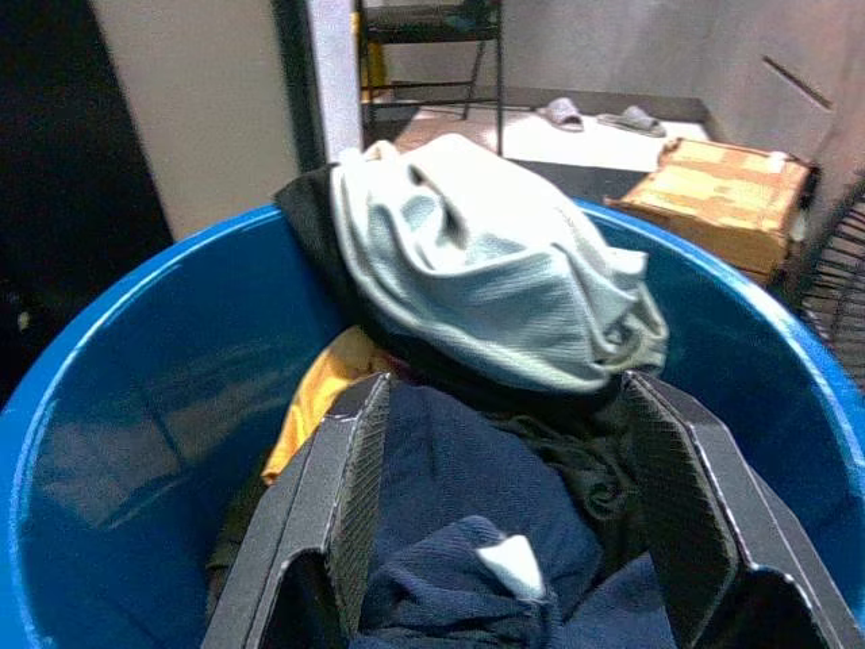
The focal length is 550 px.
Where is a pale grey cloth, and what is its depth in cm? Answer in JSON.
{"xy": [473, 264], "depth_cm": 24.6}
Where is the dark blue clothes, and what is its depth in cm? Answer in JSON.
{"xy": [466, 519], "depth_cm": 19.8}
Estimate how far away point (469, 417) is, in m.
0.274
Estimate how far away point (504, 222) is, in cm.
25.2
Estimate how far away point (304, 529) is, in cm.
6.9
